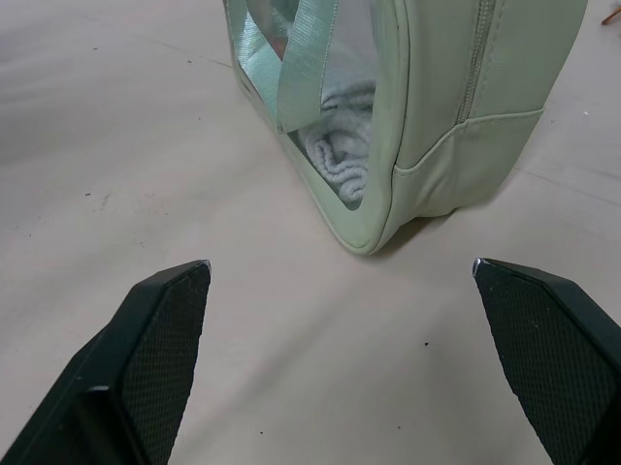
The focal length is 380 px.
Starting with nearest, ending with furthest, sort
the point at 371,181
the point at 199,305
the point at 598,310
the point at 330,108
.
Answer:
1. the point at 598,310
2. the point at 199,305
3. the point at 371,181
4. the point at 330,108

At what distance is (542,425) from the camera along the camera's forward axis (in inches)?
2.89

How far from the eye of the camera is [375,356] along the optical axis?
0.175 m

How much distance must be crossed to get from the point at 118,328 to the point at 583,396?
7.9 cm

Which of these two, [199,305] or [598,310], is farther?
[199,305]

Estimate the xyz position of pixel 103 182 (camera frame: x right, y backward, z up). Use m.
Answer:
(-0.139, -0.261, 0.034)

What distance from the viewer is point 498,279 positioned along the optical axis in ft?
0.299

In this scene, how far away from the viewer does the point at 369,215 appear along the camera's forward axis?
18.3cm

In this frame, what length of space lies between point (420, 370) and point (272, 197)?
0.137 meters

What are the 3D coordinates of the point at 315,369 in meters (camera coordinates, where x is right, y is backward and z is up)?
(0.005, -0.174, -0.063)

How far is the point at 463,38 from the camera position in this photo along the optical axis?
0.422 ft

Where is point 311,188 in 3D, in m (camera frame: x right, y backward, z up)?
(0.004, -0.233, 0.027)

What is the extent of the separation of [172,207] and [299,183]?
0.274 feet

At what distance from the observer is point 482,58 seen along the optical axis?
0.139 metres

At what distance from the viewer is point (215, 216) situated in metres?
0.239

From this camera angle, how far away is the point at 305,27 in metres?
0.174

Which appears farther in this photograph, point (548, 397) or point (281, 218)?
point (281, 218)

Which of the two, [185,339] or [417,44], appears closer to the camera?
[185,339]

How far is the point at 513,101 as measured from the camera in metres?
0.164

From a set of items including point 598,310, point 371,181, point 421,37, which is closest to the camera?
point 598,310

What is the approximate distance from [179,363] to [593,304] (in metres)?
0.080

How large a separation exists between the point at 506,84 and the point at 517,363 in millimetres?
121

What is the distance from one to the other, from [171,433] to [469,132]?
159mm
